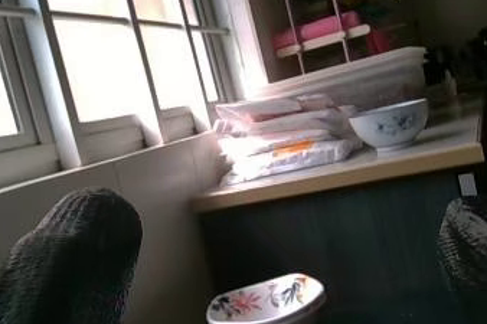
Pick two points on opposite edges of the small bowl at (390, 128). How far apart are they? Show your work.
Real span ~ 9.5 cm
Edges: (359, 136), (426, 119)
Span in pixels = sqrt((426 - 359)**2 + (136 - 119)**2) = 69 px
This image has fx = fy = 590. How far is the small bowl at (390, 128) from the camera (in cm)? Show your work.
Depth = focal length * real span / span in pixels = 590 * 9.5 / 69 = 81.2 cm
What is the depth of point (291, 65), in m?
1.296
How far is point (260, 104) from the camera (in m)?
0.903
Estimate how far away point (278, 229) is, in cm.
82.0
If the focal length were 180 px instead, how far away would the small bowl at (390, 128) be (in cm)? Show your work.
Depth = focal length * real span / span in pixels = 180 * 9.5 / 69 = 24.8 cm
